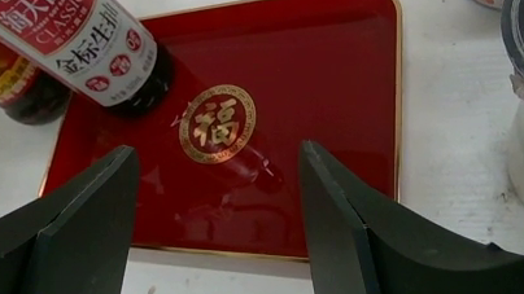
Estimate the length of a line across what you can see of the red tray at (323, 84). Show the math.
True size ≈ 16.3 cm
Edge pixels: (220, 5), (220, 250)
Size in pixels = 250 - 5 = 245 px
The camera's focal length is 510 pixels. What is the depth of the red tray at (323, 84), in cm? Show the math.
Distance = focal length · true size / size in pixels = 510 · 16.3 / 245 = 33.9 cm
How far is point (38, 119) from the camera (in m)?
0.394
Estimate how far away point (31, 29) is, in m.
0.273
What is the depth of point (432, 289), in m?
0.051
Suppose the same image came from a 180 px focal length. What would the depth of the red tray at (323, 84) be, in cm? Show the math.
Distance = focal length · true size / size in pixels = 180 · 16.3 / 245 = 12.0 cm
